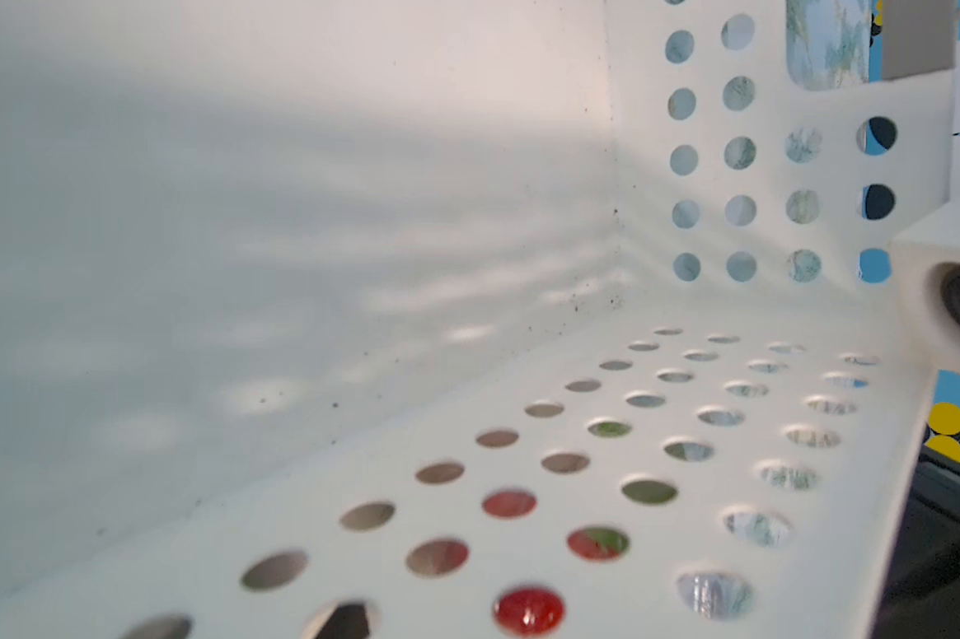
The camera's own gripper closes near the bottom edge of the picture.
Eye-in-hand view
Viewed through the wrist-mounted camera, the white perforated plastic basket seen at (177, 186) is displaced vertically from the gripper's boresight by 6.7 centimeters up.
In the left-right direction, the white perforated plastic basket is displaced from the claw by 4.6 centimeters left.
The fingertips would draw even with the white perforated plastic basket after a forward move of 1.9 centimeters.
